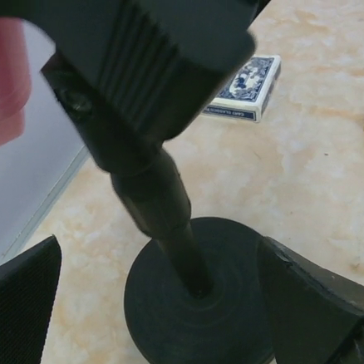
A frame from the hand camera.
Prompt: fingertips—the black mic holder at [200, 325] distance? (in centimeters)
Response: 8.8

